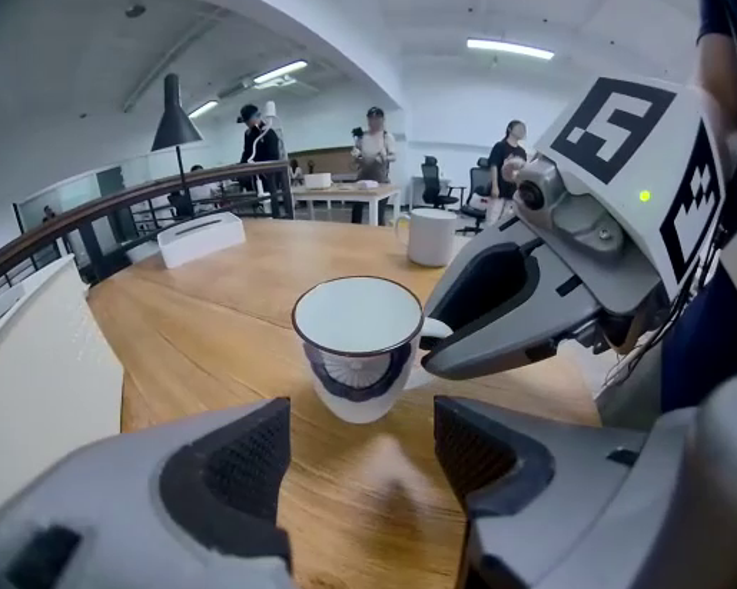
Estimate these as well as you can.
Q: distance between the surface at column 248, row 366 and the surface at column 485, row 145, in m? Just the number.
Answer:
4.907
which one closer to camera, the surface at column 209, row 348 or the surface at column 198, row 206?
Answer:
surface at column 209, row 348
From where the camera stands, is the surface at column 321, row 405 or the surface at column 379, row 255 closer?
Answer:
surface at column 321, row 405
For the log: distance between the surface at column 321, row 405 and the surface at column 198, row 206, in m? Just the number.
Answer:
3.111
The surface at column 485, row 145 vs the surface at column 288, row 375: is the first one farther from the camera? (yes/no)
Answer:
Yes
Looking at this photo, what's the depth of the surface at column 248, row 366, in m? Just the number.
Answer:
0.197
